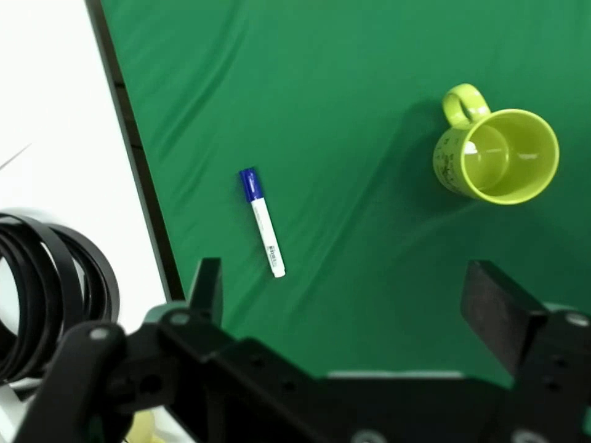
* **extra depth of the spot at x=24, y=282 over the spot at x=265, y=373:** 38.6cm
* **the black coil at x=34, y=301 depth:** 47.7cm
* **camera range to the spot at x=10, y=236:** 48.9cm
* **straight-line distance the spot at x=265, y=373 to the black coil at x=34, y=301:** 48.4cm
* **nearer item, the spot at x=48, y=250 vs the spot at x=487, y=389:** the spot at x=487, y=389
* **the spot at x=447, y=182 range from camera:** 48.6cm
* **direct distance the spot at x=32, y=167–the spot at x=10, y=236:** 9.2cm
